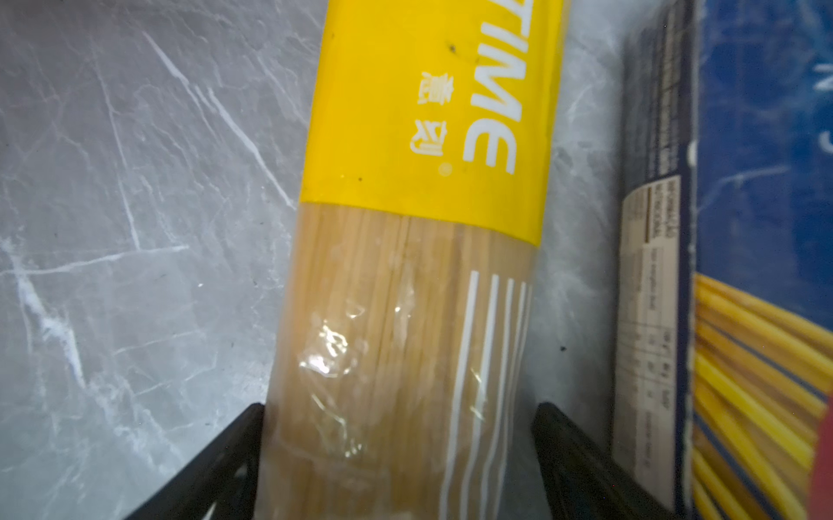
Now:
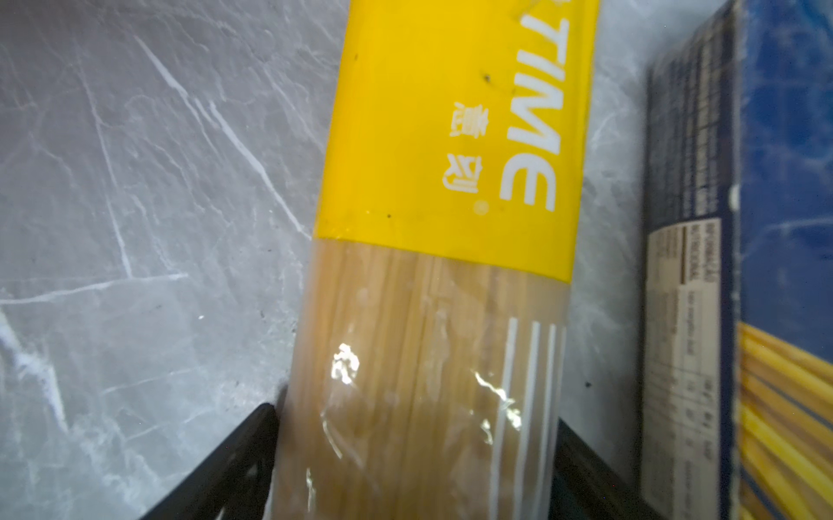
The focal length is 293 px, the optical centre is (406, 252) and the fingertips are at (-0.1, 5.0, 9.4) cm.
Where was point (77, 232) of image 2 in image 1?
[92, 210]
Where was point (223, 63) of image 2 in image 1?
[220, 53]
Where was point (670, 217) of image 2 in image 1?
[638, 180]
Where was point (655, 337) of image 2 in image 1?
[625, 299]
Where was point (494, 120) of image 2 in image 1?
[458, 87]
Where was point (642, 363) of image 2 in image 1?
[616, 327]
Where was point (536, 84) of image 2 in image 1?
[499, 54]
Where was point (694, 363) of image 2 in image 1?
[655, 317]
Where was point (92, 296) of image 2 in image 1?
[106, 266]
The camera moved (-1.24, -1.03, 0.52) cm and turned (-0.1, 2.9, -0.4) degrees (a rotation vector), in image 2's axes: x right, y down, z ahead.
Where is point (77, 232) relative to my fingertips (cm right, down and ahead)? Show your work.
Match in image 1: (92, 210)
Lens distortion: small
Corrected for the turn = (92, 210) rotated by (0.1, -2.9, 0.4) degrees = (59, 205)
Parallax in y = 205 - 232 = -27 px
Pixels from centre = 205 - 252 = -47 px
Depth = (focal length × move down - pixels from centre × move ahead) / parallax = (293 × (-1.03) - (-47) × 0.52) / (-27) = (-301.79 - (-24.44)) / (-27) = -277.35 / (-27) = 10.3 cm
Right of the camera = (x - centre x) × depth / focal length = (77 - 406) × 10.3 / 293 = -11.6 cm
Down from the camera = (y - centre y) × depth / focal length = (232 - 252) × 10.3 / 293 = -0.7 cm
Offset = (right, down, depth) - fingertips = (-11.6, -0.7, 10.3) - (-0.1, 5.0, 9.4) = (-11.5, -5.7, 0.9) cm
Would the fingertips close on that exact spot? no
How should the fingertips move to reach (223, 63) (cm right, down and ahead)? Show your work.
Match in image 1: (220, 53)
Lens distortion: small
Corrected for the turn = (220, 53) rotated by (0.1, -2.9, 0.4) degrees = (200, 44)
Parallax in x = 200 - 223 = -23 px
Pixels from centre = 200 - 406 = -206 px
Depth = (focal length × move right - pixels from centre × move ahead) / parallax = (293 × (-1.24) - (-206) × 0.52) / (-23) = (-363.32 - (-107.12)) / (-23) = -256.2 / (-23) = 11.1 cm
Right of the camera ≈ -6.9 cm
Down from the camera ≈ -6.7 cm
Offset = (right, down, depth) - fingertips = (-6.9, -6.7, 11.1) - (-0.1, 5.0, 9.4) = (-6.8, -11.7, 1.7) cm
Would the fingertips close on that exact spot? no
